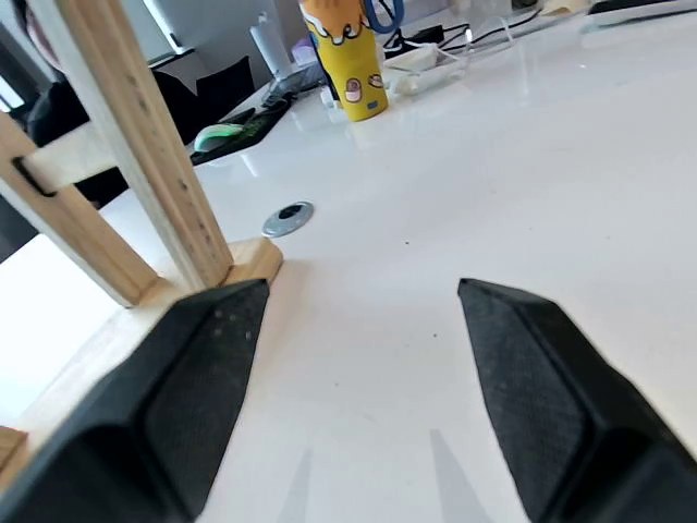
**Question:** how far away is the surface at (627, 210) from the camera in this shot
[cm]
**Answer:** About 18.8 cm

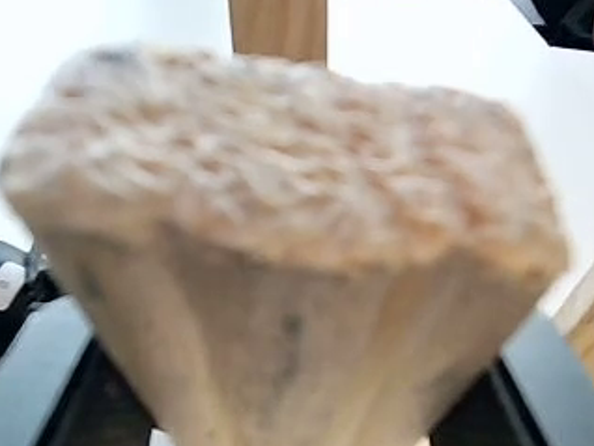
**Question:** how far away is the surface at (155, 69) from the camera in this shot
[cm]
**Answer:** About 6.3 cm

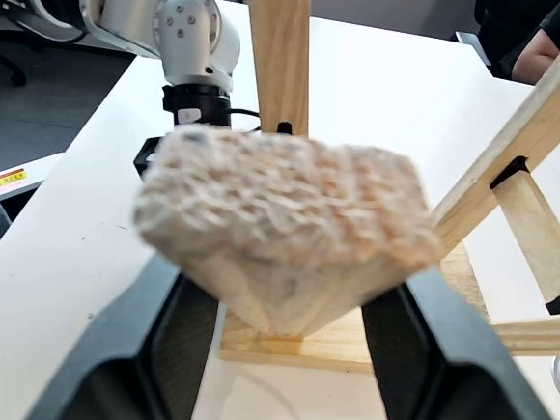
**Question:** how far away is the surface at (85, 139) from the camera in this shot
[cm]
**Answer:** About 35.4 cm

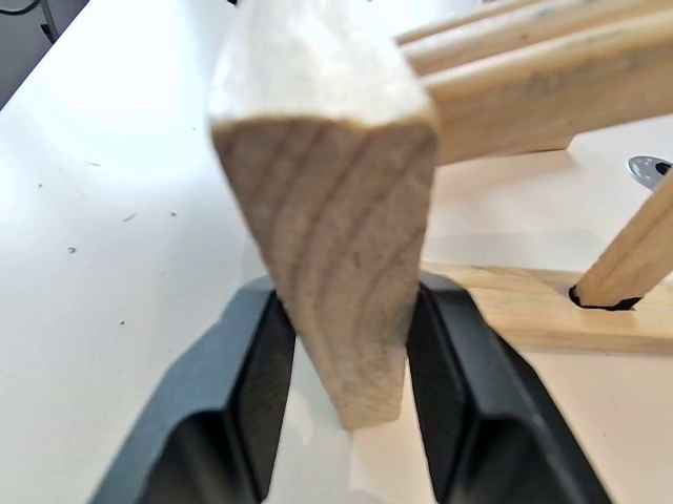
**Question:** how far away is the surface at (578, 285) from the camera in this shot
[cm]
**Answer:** About 16.9 cm

